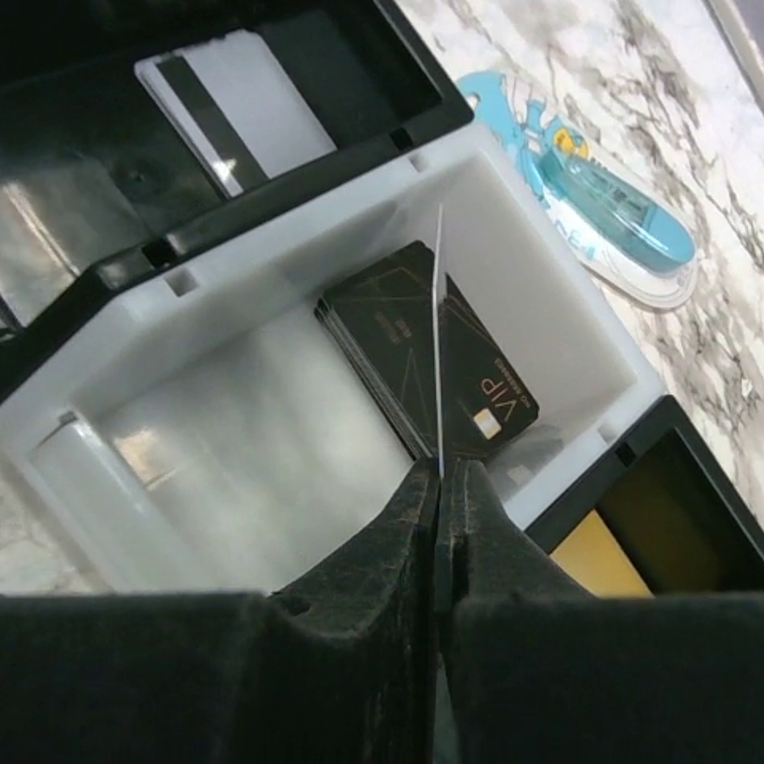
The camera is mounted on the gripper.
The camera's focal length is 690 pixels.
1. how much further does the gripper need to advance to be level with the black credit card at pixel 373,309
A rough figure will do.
In the gripper's forward direction, the gap from the tips to the black credit card at pixel 373,309 measures 5 in.
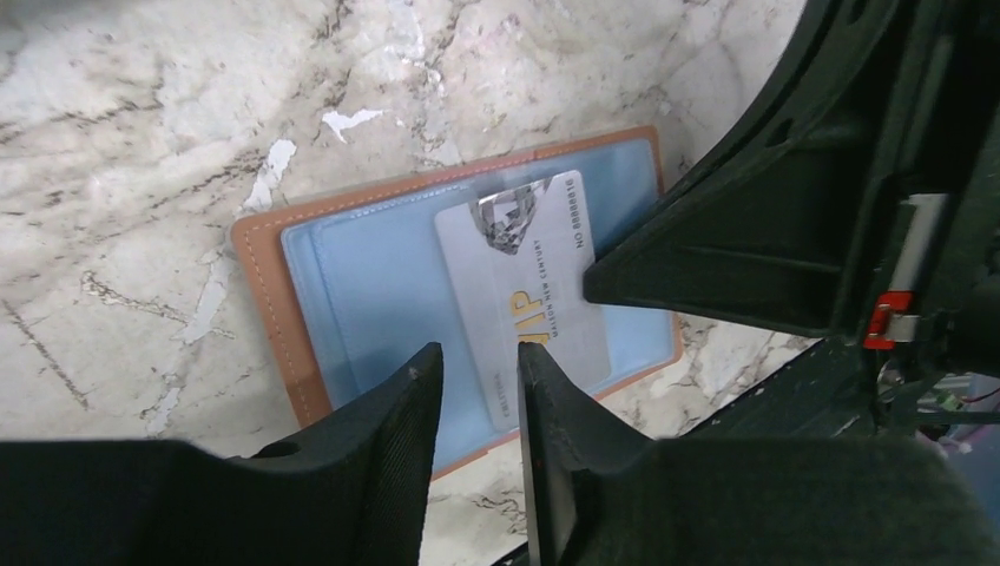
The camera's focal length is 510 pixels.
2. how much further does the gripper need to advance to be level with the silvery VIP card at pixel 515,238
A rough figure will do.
In the gripper's forward direction, the gap from the tips to the silvery VIP card at pixel 515,238 measures 2 in.
